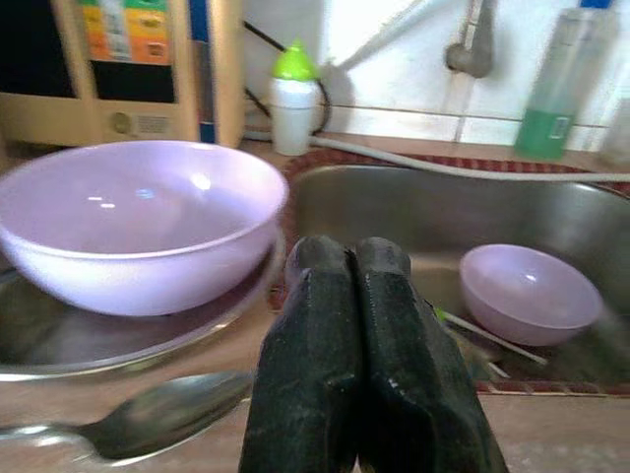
(1) Between the spoon at 148,418 and the steel plate at 58,340, how far is it in centimeters? Roughly is fine. Tell me briefly.
Solution: About 8 centimeters, straight-line.
(2) What is the distance between the camera and the spoon at 148,418 in centimeters? Roughly is fine. Tell me briefly.
Solution: 16 centimeters, roughly.
(3) Compare the depth of point 484,316 and the steel plate at 58,340; which is closer to the camera? Tell me briefly.
Solution: Looks like the steel plate at 58,340.
(4) Give me the depth of point 85,114. Answer in centimeters. Roughly is fine. Tell me briefly.
Solution: 35 centimeters, roughly.
(5) Which one is farther, camera-wise: point 307,187 or point 193,138? Answer in a sentence.
Solution: Point 307,187 is the farther one.
(6) camera to point 71,30 longer than camera to point 183,455?
Solution: Yes.
(7) How far off is point 601,299 from whoever took this picture in centimeters? Roughly is fine. Answer in a sentence.
Solution: Point 601,299 sits about 48 centimeters away.
